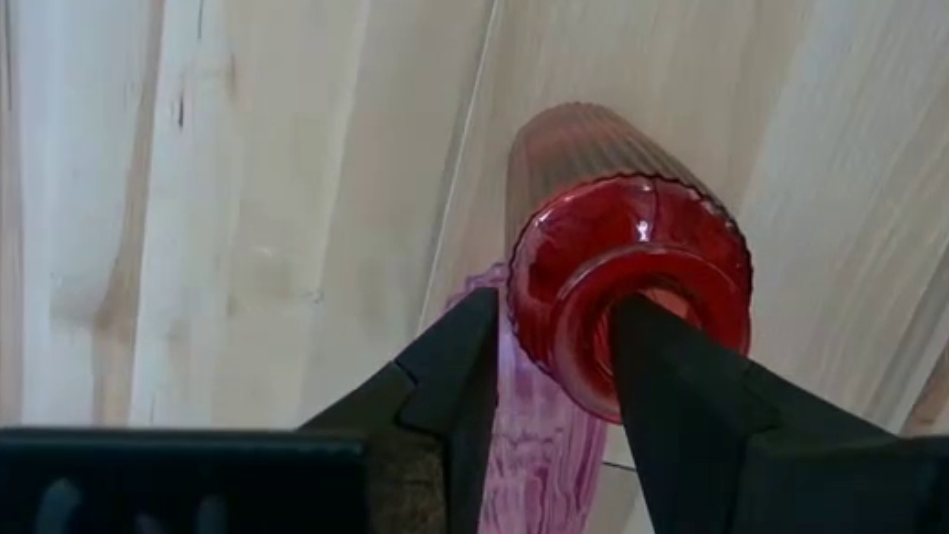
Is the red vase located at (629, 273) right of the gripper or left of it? right
